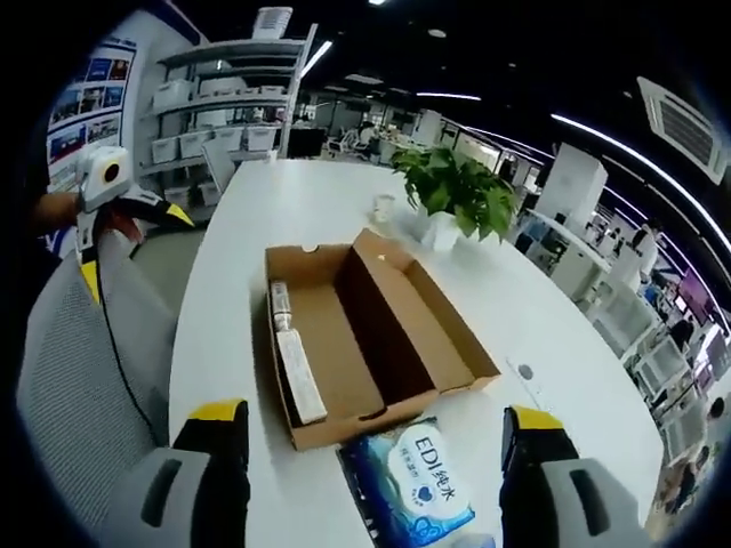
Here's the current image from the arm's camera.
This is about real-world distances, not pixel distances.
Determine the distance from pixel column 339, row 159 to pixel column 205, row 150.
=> about 440.6 cm
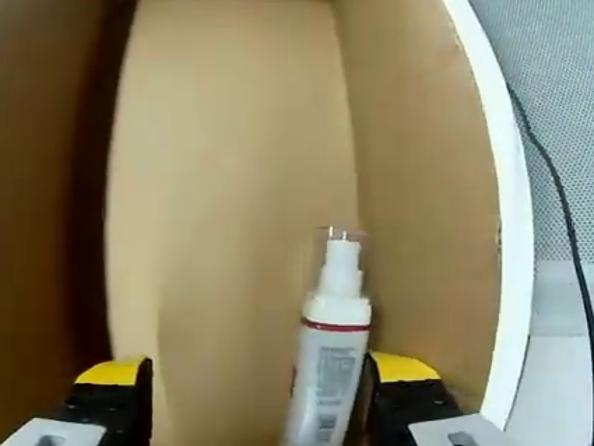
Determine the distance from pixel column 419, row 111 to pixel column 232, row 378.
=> about 14.2 cm
